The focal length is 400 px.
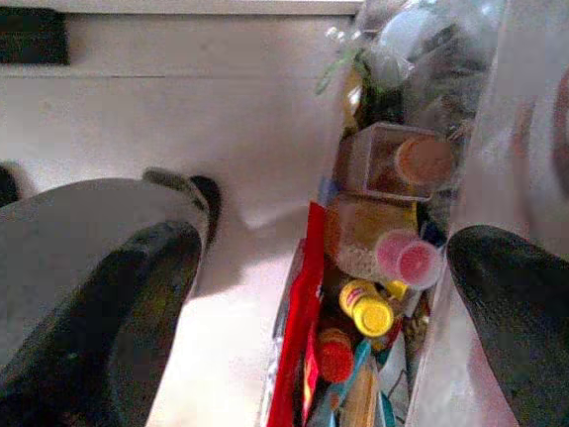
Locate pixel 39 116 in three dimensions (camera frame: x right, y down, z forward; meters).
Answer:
(-0.360, -0.142, 0.589)

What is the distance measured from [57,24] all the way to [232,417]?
26.11 inches

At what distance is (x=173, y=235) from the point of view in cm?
9.0

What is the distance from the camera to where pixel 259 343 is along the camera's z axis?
671 millimetres

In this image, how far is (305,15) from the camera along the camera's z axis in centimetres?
60.0

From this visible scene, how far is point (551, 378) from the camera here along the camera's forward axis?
2.60 inches

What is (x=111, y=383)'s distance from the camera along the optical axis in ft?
0.203

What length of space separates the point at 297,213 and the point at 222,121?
0.185 meters

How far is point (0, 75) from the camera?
577 mm

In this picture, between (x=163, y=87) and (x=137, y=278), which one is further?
(x=163, y=87)

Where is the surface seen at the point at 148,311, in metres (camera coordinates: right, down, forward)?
(-0.024, 0.017, 0.072)

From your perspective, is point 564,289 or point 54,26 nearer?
point 564,289

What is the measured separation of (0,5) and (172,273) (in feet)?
2.043

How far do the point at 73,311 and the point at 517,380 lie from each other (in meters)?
0.081

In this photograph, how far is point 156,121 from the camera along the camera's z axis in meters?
0.604

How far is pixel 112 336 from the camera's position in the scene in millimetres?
61
